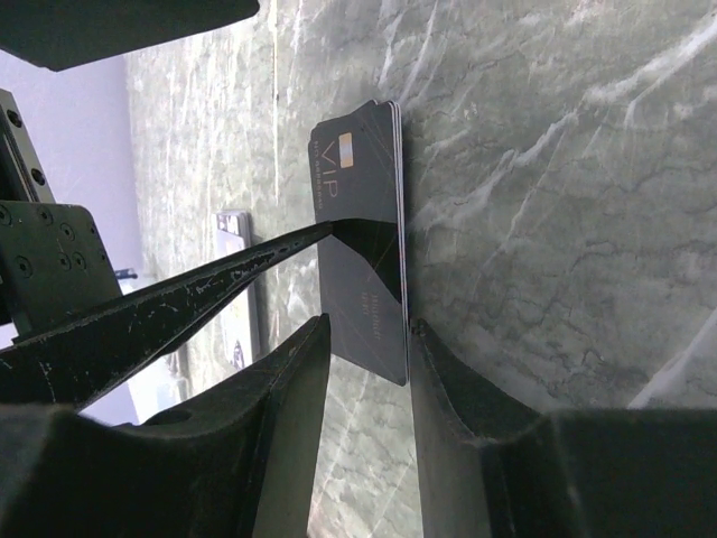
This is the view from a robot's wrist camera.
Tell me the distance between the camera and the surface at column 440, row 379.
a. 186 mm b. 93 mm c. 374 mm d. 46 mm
b.
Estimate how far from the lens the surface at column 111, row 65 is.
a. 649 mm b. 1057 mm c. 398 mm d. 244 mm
a.
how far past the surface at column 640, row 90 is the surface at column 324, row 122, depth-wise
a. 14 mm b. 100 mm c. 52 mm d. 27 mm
b.
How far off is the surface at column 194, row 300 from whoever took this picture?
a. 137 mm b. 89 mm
a.
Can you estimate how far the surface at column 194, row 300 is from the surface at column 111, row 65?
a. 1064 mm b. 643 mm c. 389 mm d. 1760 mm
b.
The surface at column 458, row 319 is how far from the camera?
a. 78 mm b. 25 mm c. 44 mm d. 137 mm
d.
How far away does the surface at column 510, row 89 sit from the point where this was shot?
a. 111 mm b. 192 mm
a.
